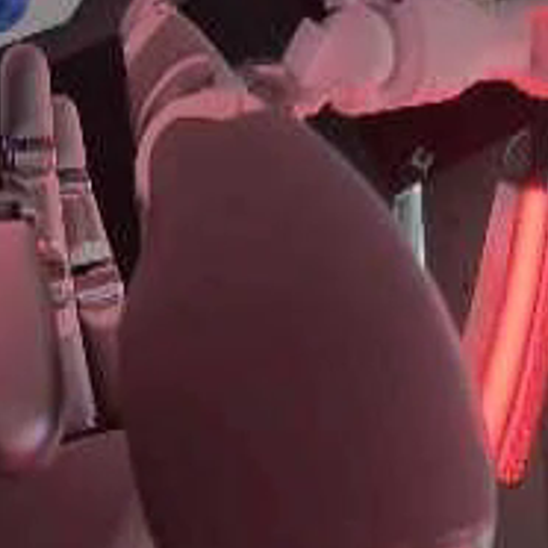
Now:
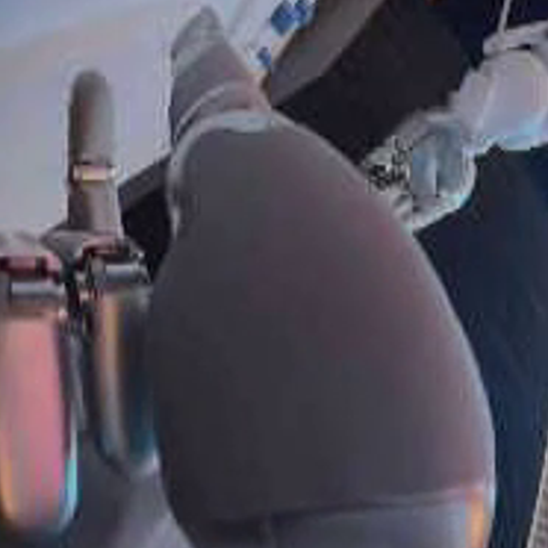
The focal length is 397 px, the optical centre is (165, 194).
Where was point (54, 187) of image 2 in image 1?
out of view
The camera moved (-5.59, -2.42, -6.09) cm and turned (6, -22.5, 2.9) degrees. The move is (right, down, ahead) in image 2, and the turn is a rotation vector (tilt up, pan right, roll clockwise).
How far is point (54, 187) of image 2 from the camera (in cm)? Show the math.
Same point in image 1: out of view, so can't triangulate
Depth ≈ 29.8 cm
